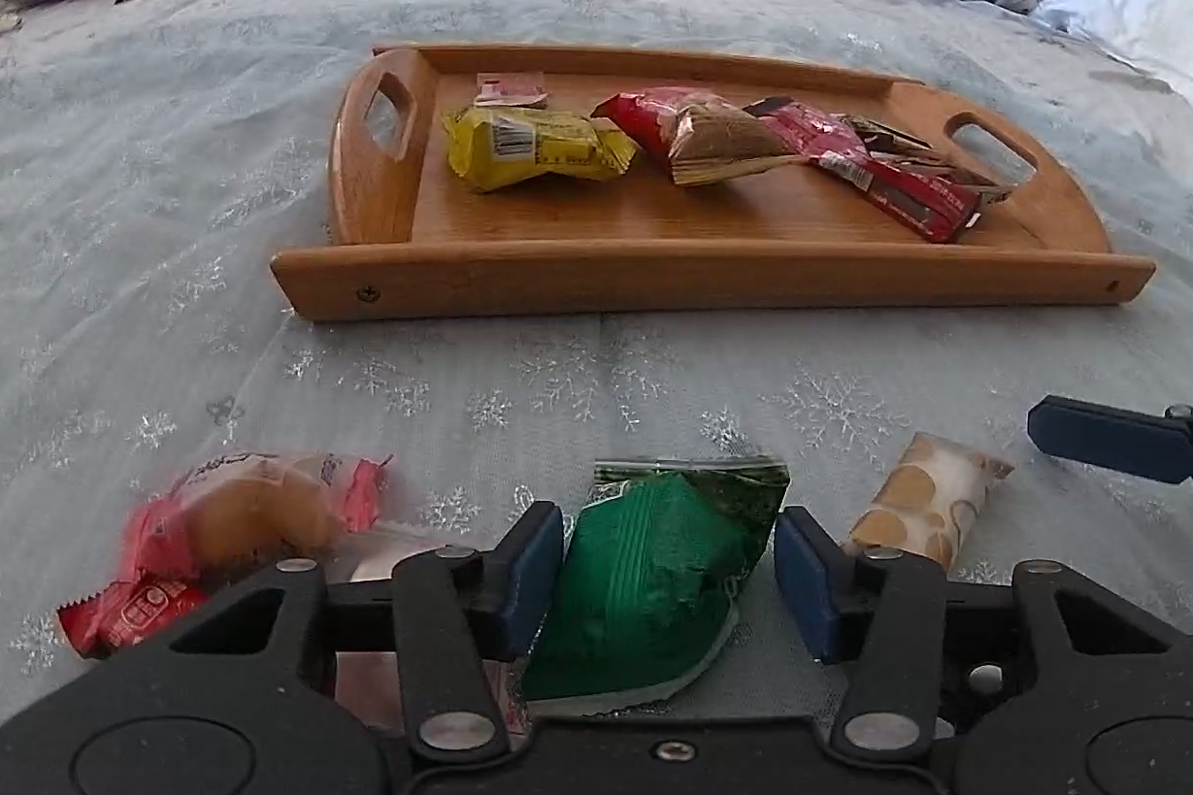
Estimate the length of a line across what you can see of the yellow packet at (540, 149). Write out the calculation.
Physical span ≈ 7.7 cm
Opposite edges: (448, 149), (636, 149)
Span in pixels = 636 − 448 = 188 px
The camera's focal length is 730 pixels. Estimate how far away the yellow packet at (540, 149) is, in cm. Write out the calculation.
Depth = focal length × physical span ÷ span in pixels = 730 × 7.7 ÷ 188 = 29.9 cm
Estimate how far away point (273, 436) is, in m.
0.177
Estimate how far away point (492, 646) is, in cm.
9.4
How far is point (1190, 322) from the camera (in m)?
0.303
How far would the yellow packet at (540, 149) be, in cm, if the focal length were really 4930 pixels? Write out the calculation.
Depth = focal length × physical span ÷ span in pixels = 4930 × 7.7 ÷ 188 = 201.9 cm
